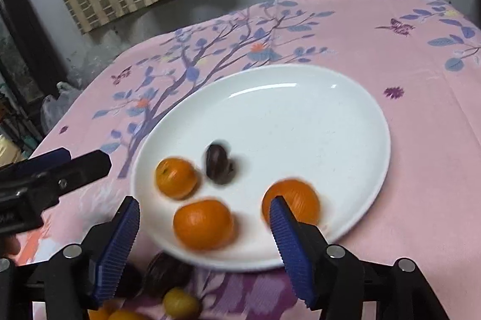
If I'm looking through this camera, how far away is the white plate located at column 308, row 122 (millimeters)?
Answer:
Around 259 millimeters.
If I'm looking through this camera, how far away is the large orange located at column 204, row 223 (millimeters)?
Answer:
Around 177 millimeters.
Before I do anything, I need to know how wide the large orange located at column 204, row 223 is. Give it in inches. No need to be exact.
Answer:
Around 2 inches.
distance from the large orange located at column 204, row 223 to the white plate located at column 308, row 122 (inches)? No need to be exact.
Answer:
Around 6 inches.
